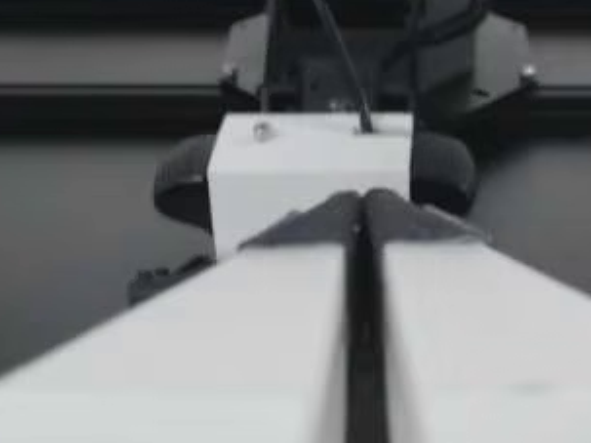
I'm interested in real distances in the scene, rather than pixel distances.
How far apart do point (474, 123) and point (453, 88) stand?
2.6cm

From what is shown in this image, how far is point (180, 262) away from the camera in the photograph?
655 mm

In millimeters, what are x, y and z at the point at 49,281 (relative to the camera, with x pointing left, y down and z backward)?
(125, 31, -646)

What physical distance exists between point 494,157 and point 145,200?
206mm

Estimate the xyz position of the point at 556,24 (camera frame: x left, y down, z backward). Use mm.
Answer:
(-191, -144, -895)

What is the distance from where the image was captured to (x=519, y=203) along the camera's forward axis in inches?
27.17

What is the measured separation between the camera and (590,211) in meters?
0.678

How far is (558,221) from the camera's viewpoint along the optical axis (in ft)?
2.203

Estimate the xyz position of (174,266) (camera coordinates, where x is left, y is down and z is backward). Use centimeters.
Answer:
(6.2, 2.3, -65.1)

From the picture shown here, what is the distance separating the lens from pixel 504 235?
26.03 inches

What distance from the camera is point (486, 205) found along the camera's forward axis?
2.259ft

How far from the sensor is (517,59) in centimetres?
79.8

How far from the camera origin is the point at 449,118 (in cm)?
74.5

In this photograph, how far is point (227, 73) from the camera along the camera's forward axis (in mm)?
782
